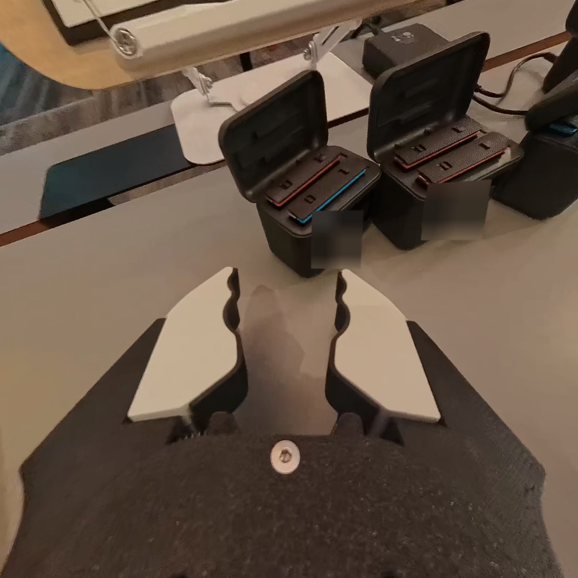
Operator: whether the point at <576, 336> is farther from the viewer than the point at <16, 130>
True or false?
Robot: False.
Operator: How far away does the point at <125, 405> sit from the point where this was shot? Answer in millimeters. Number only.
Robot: 61
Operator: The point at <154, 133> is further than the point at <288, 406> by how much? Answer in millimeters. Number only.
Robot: 155
